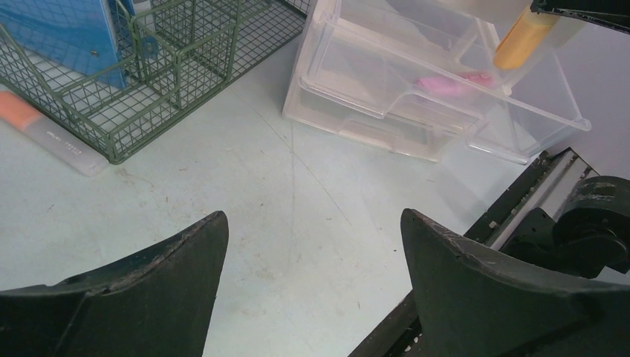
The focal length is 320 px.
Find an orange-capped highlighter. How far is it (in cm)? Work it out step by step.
Location: (18, 113)
Endpoints: (41, 146), (56, 124)
Span in the image = sqrt((56 - 41)**2 + (146 - 124)**2) = 27 px
True span ~ 2.3 cm
Depth = focal length * true span / span in the image = 320 * 2.3 / 27 = 27.3 cm
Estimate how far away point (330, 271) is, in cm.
32.7
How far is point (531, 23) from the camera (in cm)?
21.4
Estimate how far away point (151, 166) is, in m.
0.325
